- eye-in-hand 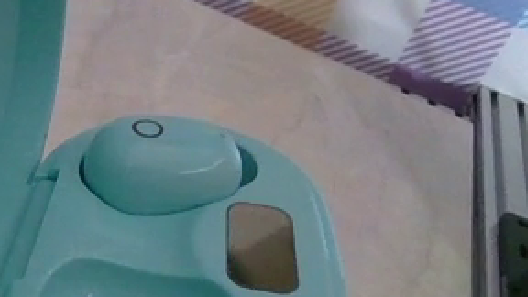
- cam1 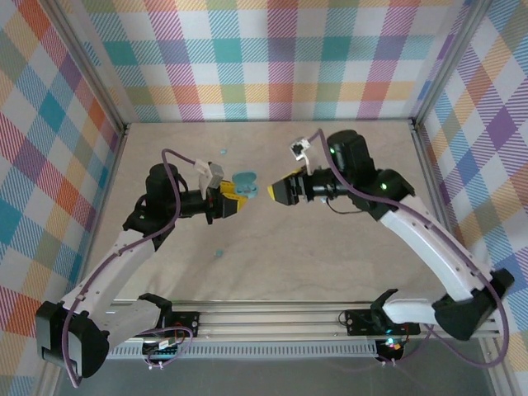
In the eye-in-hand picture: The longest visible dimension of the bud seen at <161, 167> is 0.8 in.
